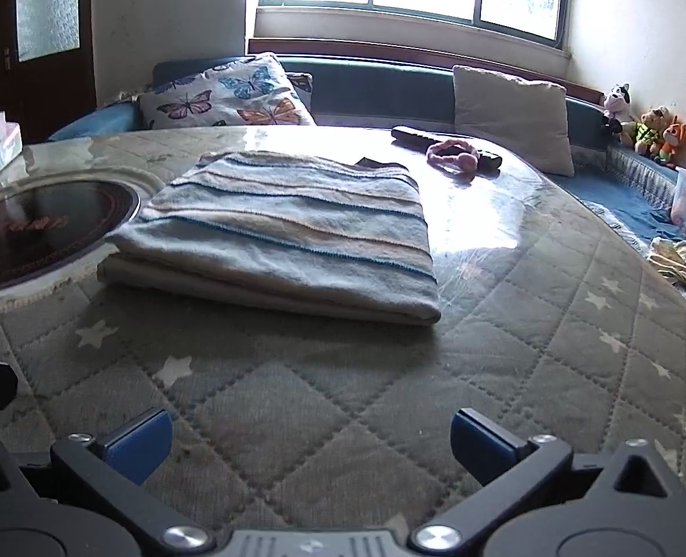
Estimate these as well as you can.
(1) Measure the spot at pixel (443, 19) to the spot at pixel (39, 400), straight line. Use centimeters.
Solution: 298.4 centimetres
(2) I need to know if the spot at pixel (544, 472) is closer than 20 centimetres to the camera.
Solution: Yes
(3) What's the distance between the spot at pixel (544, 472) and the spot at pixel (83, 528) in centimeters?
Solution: 8.2 centimetres
